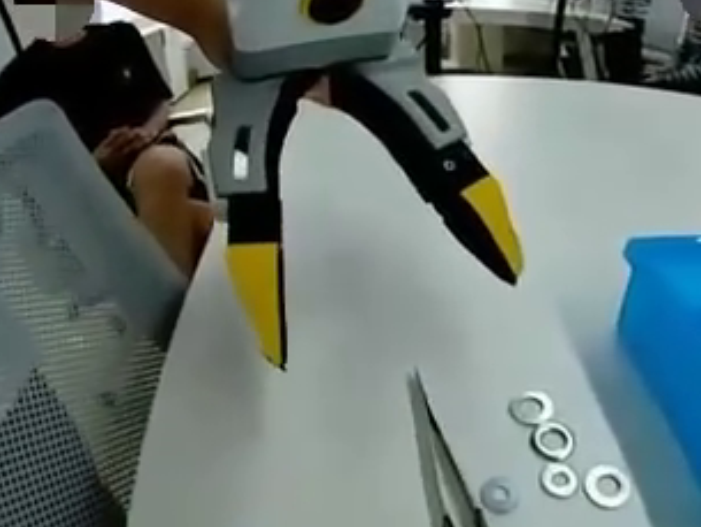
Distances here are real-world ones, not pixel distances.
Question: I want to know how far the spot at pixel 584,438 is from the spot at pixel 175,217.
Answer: Somewhere around 77.9 cm.

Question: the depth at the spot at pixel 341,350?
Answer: Maybe 24.1 cm.

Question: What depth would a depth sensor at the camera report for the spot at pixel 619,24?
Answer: The camera is 180.9 cm from the spot at pixel 619,24.

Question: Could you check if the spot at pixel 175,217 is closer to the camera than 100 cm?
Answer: Yes.

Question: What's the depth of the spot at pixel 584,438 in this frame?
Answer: It's about 17.8 cm away.

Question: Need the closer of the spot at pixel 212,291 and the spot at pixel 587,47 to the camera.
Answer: That would be the spot at pixel 212,291.

